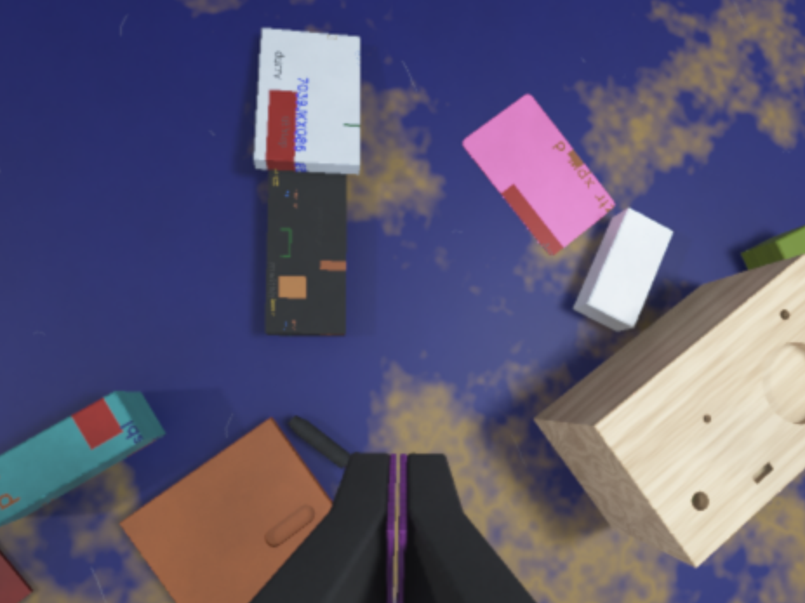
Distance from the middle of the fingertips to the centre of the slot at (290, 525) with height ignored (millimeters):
57 mm
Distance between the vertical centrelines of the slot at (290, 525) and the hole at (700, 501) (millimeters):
183 mm
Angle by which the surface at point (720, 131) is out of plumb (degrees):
90 deg
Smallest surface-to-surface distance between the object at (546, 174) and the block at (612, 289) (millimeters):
4 mm
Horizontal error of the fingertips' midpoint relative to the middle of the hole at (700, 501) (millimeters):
150 mm
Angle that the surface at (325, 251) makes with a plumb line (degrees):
90 deg
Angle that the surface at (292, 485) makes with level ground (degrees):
0 deg
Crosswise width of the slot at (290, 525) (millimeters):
9 mm
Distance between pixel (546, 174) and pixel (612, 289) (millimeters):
81 mm
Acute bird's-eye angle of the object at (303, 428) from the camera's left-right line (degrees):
38 deg
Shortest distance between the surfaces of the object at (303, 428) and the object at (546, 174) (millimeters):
161 mm
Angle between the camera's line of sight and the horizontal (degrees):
79 deg
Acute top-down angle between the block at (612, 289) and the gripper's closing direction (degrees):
66 deg
